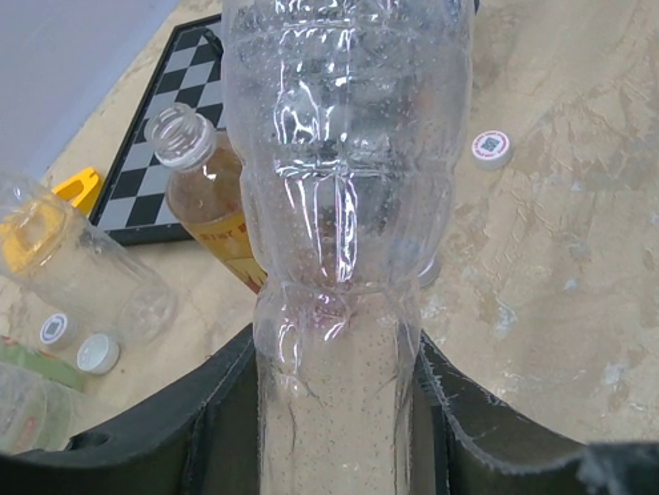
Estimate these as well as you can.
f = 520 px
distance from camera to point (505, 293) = 0.335 m.
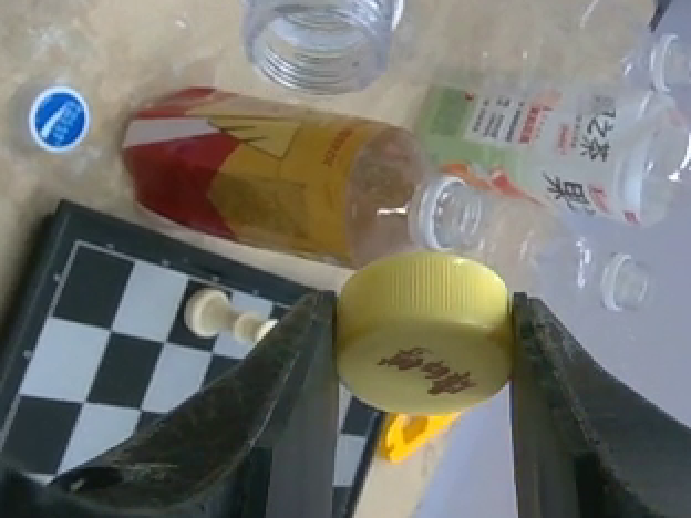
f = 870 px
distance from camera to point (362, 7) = 0.154 m.
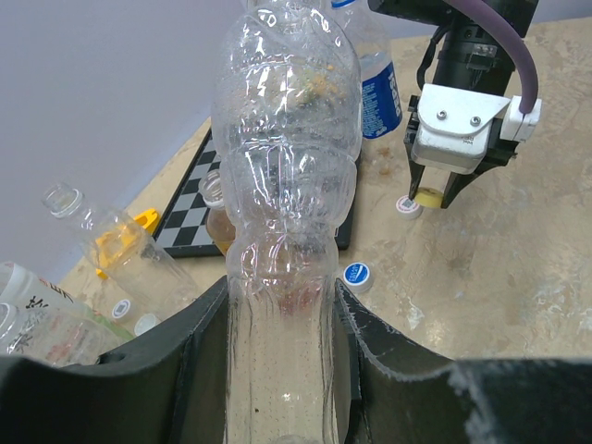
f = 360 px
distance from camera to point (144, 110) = 0.706 m.
